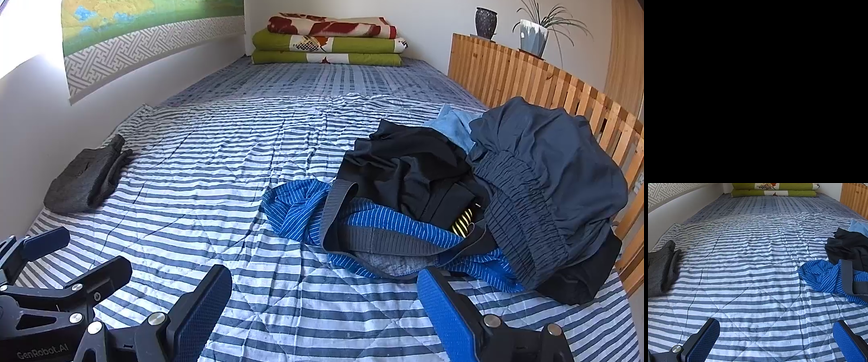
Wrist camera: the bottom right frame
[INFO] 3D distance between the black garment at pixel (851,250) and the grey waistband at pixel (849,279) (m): 0.158
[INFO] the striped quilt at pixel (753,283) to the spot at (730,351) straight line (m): 0.176
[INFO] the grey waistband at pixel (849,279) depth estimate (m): 0.258
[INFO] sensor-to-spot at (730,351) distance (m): 0.219
